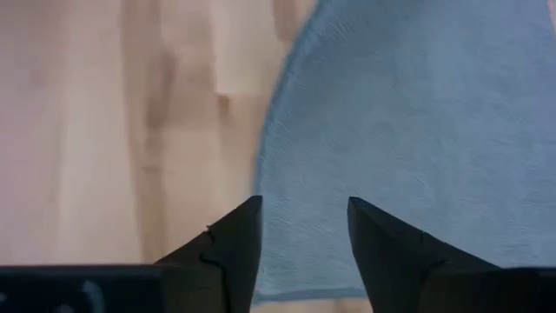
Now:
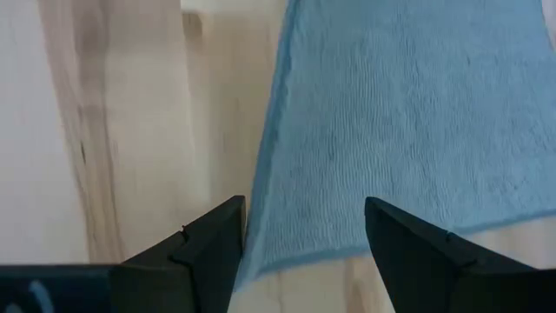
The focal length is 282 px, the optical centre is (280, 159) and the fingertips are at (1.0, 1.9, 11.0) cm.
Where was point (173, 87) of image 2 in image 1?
[207, 152]
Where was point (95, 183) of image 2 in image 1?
[152, 228]
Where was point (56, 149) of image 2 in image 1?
[127, 199]
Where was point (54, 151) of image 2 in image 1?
[126, 201]
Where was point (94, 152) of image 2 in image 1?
[153, 202]
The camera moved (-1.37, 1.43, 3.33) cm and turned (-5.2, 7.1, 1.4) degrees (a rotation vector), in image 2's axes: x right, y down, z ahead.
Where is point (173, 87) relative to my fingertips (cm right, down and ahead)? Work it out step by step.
Match in image 1: (207, 152)
Lens distortion: small
With the camera's turn undone = (207, 152) rotated by (5.2, -7.1, -1.4) degrees = (167, 128)
Parallax in y = 128 − 87 = 41 px
Pixels from centre = 128 − 159 = -31 px
Depth = (focal length × move down − pixels from centre × move ahead) ÷ parallax = (282 × 1.43 − (-31) × 3.33) ÷ 41 = (403.26 − (-103.23)) ÷ 41 = 506.49 ÷ 41 = 12.4 cm
Right of the camera = (x − centre x) × depth ÷ focal length = (173 − 280) × 12.4 ÷ 282 = -4.7 cm
Down from the camera = (y − centre y) × depth ÷ focal length = (87 − 159) × 12.4 ÷ 282 = -3.2 cm
From the fingertips = (right, down, depth) − fingertips = (-4.7, -3.2, 12.4) − (1.0, 1.9, 11.0) = (-5.7, -5.1, 1.4) cm
If I closed now, would that point be between the fingertips? no
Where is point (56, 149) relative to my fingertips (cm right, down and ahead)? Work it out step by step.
Match in image 1: (127, 199)
Lens distortion: small
With the camera's turn undone = (127, 199) rotated by (5.2, -7.1, -1.4) degrees = (81, 180)
Parallax in y = 180 − 149 = 31 px
Pixels from centre = 180 − 159 = 21 px
Depth = (focal length × move down − pixels from centre × move ahead) ÷ parallax = (282 × 1.43 − 21 × 3.33) ÷ 31 = (403.26 − 69.93) ÷ 31 = 333.33 ÷ 31 = 10.8 cm
Right of the camera = (x − centre x) × depth ÷ focal length = (56 − 280) × 10.8 ÷ 282 = -8.6 cm
Down from the camera = (y − centre y) × depth ÷ focal length = (149 − 159) × 10.8 ÷ 282 = -0.4 cm
From the fingertips = (right, down, depth) − fingertips = (-8.6, -0.4, 10.8) − (1.0, 1.9, 11.0) = (-9.6, -2.3, -0.2) cm
If I closed now, would that point be between the fingertips? no
